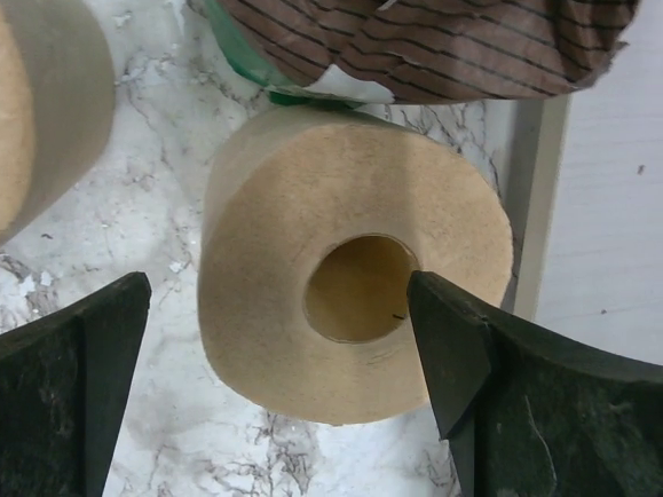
After turning the image a quarter turn counterclockwise, would the tan roll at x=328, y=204 sit below or above the marble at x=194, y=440? -> above
If this photo were flipped left-to-right, on which side would the marble appear, right or left? -> right
If the camera may only move in a straight line, which of the tan roll or the marble is the longer trip to bump? -> the marble
